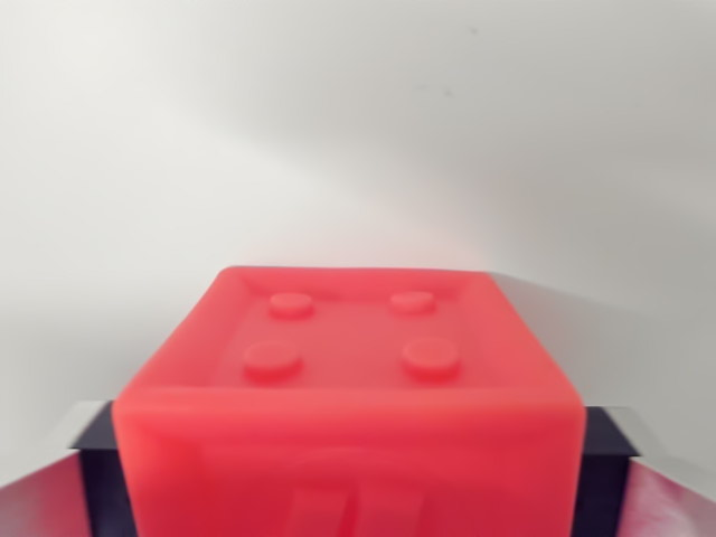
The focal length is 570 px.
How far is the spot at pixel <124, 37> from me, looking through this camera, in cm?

around 10.2 centimetres

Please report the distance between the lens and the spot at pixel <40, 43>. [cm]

around 10.2 centimetres

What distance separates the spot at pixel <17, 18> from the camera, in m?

around 0.101 metres

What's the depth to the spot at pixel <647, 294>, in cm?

around 11.5 centimetres

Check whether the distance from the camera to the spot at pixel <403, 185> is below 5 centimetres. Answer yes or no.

no

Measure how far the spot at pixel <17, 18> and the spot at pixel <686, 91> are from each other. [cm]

around 12.1 centimetres

